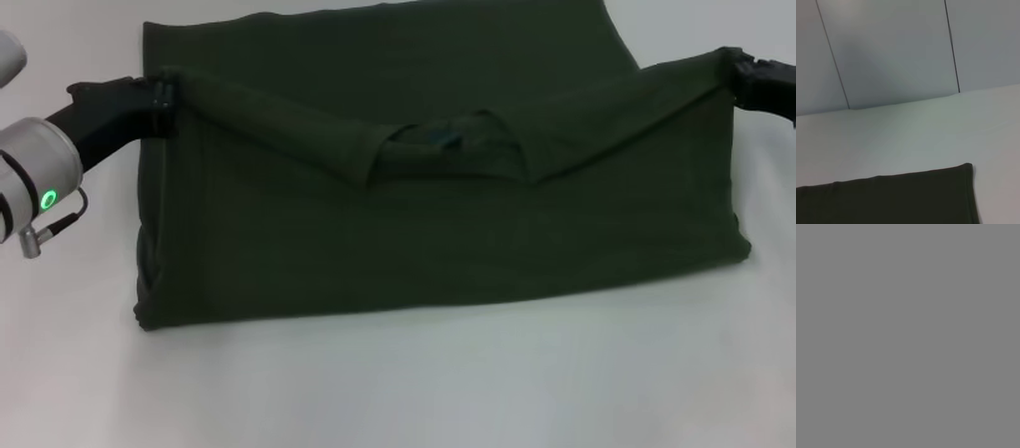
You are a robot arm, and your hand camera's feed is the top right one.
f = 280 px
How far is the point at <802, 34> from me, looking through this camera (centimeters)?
Looks like 94 cm.
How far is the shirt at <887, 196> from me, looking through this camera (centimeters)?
Looks like 47 cm.
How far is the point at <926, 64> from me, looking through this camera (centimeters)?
Looks like 86 cm.
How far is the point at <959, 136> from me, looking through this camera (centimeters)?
Looks like 62 cm.
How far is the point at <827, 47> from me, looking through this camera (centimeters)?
Looks like 93 cm.
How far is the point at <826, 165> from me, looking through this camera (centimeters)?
Looks like 63 cm.
